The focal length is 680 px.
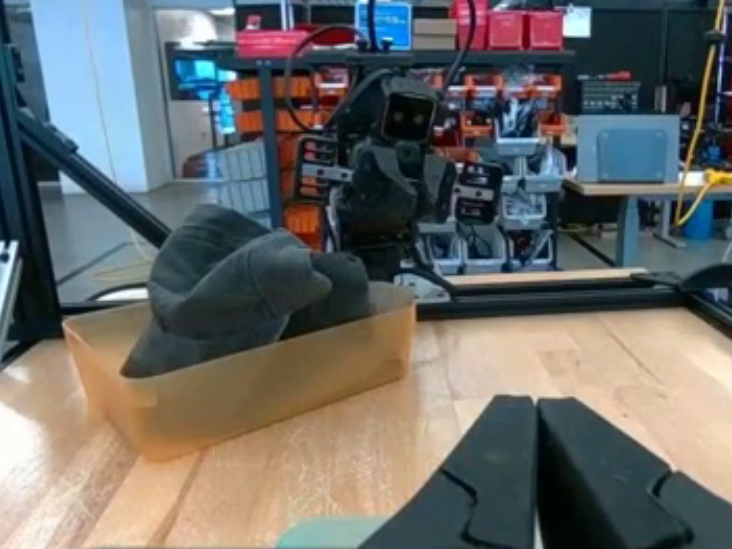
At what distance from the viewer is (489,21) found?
91.11 inches

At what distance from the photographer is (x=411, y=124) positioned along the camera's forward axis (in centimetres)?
59.4

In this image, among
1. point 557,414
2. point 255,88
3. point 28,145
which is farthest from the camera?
point 255,88

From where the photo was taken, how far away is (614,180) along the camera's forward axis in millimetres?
2247

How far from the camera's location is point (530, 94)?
7.548 feet

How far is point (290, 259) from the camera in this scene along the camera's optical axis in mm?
503

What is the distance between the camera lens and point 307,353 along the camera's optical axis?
53.0 cm

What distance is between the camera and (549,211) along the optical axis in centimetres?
229.2

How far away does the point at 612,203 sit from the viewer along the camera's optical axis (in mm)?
3061

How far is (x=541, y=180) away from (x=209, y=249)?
1.84 m

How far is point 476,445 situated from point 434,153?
0.51 meters

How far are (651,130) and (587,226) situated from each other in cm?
252.5

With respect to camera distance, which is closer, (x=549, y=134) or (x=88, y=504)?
(x=88, y=504)

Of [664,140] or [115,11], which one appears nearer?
[664,140]

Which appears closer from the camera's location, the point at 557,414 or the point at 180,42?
the point at 557,414

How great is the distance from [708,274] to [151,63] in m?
5.25

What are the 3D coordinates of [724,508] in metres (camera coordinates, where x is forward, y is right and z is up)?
(0.061, 0.035, -0.023)

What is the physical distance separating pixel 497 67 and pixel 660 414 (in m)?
2.03

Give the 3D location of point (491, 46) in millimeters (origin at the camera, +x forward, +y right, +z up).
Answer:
(2330, 440, 791)

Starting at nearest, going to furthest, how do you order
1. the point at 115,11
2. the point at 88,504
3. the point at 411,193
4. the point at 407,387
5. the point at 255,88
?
the point at 88,504, the point at 411,193, the point at 407,387, the point at 255,88, the point at 115,11

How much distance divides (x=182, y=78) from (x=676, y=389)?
207.17 inches

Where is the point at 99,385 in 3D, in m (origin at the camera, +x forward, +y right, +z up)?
(0.540, -0.198, -0.084)

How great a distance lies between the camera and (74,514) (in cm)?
43.7
